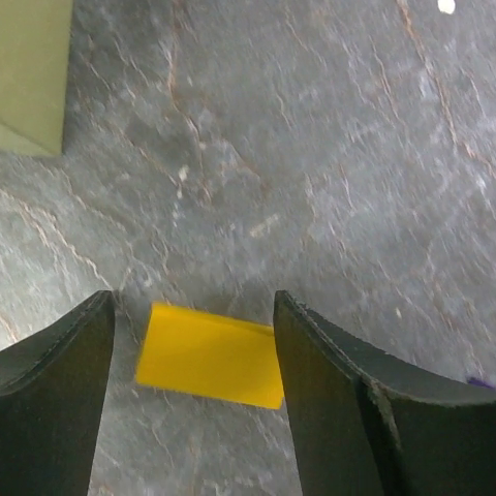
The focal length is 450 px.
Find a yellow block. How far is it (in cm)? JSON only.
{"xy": [208, 357], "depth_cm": 15.2}
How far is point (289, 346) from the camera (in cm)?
12.3
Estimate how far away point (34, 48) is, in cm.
10.8
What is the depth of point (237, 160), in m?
0.155
